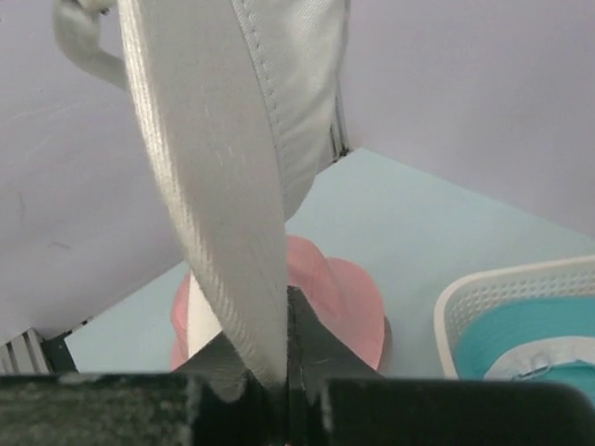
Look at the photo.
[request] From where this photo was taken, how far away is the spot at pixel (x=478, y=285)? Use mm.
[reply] 555 millimetres
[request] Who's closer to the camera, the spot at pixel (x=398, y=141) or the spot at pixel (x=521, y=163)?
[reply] the spot at pixel (x=521, y=163)
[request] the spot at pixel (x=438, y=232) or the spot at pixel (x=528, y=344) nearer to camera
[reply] the spot at pixel (x=528, y=344)
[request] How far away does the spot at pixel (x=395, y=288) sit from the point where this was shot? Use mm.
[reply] 679 millimetres
